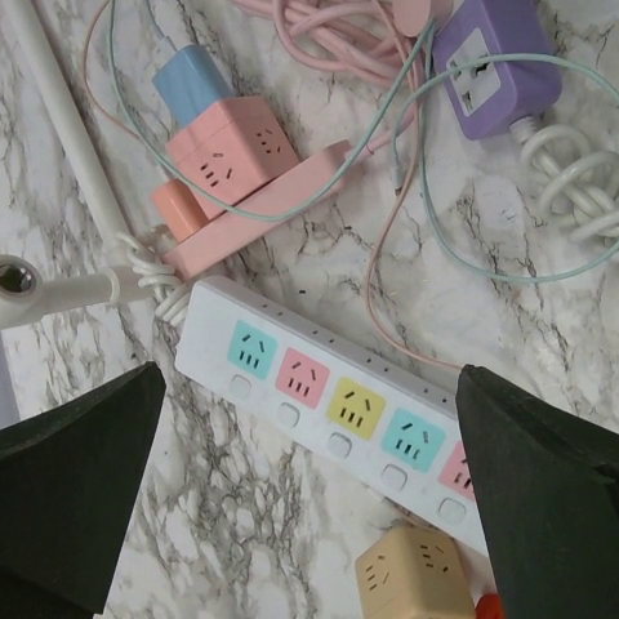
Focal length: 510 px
lateral correction for the white adapter located at column 334, row 396 ... right by 0.3 inches
approach-axis distance from the fingertips to the white adapter located at column 334, row 396 ... 3.7 inches
the tan cube located at column 409, row 574 lateral side relative to the gripper ... right
